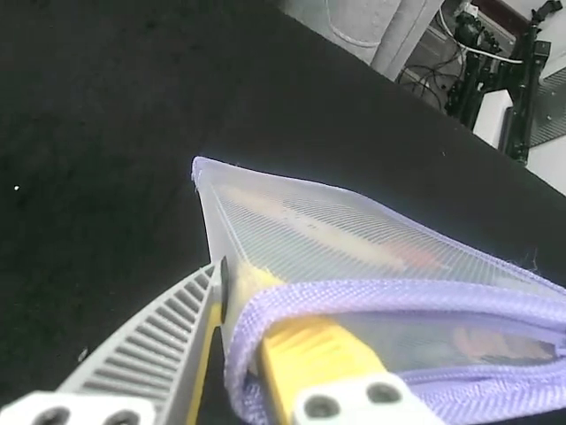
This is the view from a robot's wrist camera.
Check which of point (x=340, y=391) and point (x=439, y=23) is farther from the camera. -> point (x=439, y=23)
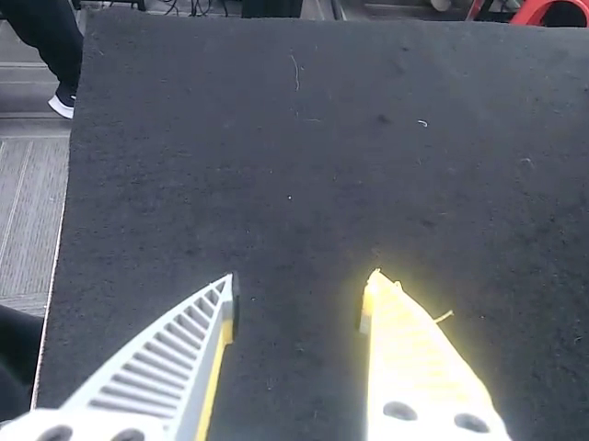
Check which of point (x=56, y=281) and point (x=508, y=118) is farther from the camera. -> point (x=508, y=118)
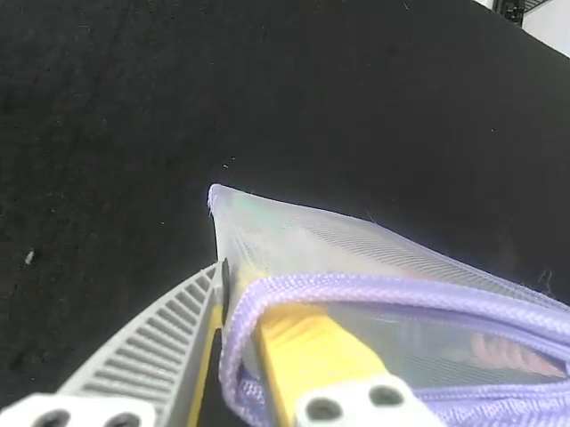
Check which of point (x=40, y=125) and point (x=518, y=267) is farther from the camera. -> point (x=518, y=267)
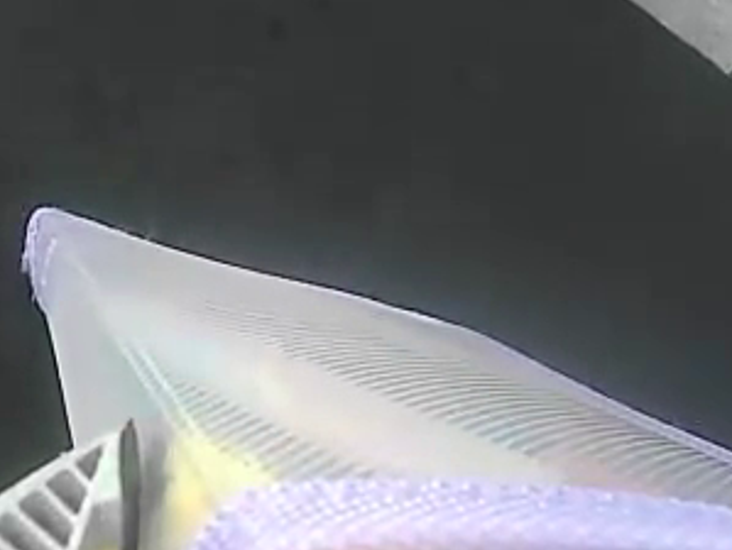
Check which of point (x=77, y=201) and point (x=578, y=15) is farther from the camera. -> point (x=578, y=15)
